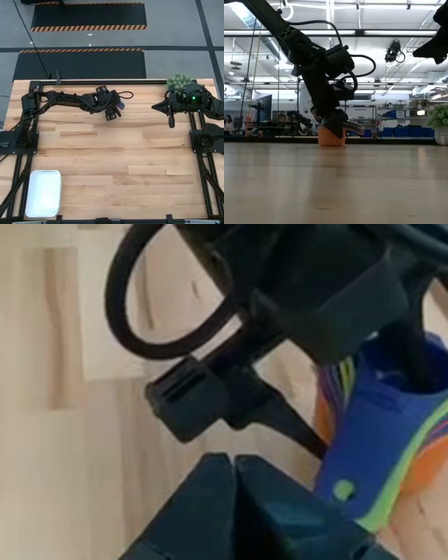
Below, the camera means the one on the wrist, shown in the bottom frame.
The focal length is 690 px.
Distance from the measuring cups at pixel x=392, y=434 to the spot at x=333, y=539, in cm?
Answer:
About 27.3 centimeters apart.
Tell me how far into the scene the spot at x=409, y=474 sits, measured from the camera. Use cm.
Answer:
Looks like 37.3 centimeters.
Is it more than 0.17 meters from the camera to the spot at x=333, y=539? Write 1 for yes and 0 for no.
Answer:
0
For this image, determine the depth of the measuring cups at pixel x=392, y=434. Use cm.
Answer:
Approximately 34.2 centimeters.
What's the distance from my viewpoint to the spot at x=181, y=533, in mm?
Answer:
It's 76 millimeters away.
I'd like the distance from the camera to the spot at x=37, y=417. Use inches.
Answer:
Somewhere near 16.8 inches.
